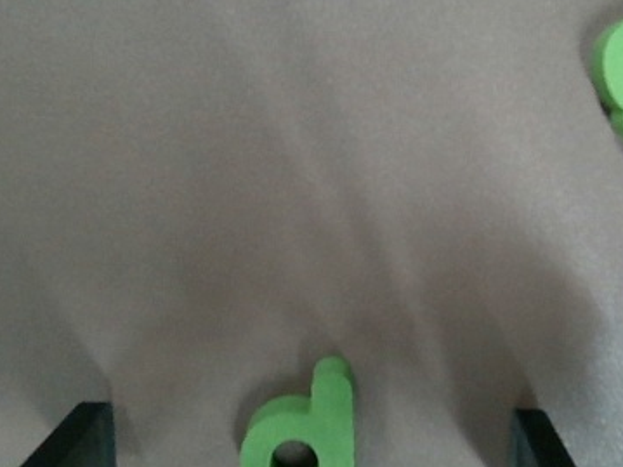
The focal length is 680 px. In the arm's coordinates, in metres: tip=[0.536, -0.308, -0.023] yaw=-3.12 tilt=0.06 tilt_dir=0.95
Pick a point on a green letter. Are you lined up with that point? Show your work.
Green letter: at (321, 420)
Going straight down, the gripper lands at: (313, 440)
Gap right in the image ≈ 0.004 m
Gap up in the image ≈ 0.016 m
Image right, in the arm's axes = (cos(yaw), sin(yaw)) = (cos(-3.12), sin(-3.12)) = (-1.000, -0.022)
Image up, in the arm's axes = (-sin(yaw), cos(yaw)) = (0.022, -1.000)
Move = gap right · image right + gap up · image up = 0.004 · (-1.000, -0.022) + 0.016 · (0.022, -1.000) = (-0.004, -0.016) m
Target = tip + move = (0.536, -0.308) + (-0.004, -0.016) = (0.532, -0.324) m
Distance to move = √((-0.004)² + (-0.016)²) = 0.016 m
Lined up (within 0.02 m)? 0.016 < 0.02, so yes
